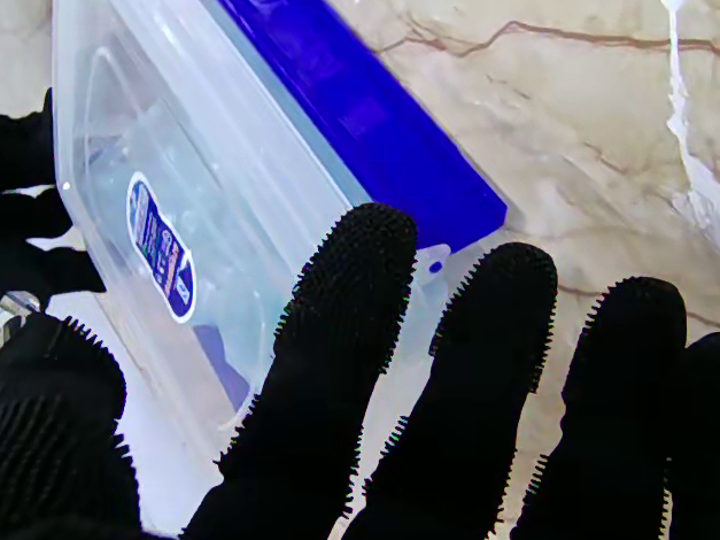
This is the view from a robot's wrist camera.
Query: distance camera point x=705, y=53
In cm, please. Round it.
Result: roughly 14cm
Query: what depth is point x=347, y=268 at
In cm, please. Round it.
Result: roughly 11cm
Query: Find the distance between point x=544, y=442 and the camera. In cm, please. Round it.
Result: roughly 20cm
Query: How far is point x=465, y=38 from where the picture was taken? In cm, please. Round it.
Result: roughly 19cm
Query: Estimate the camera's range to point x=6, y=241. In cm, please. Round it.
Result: roughly 25cm
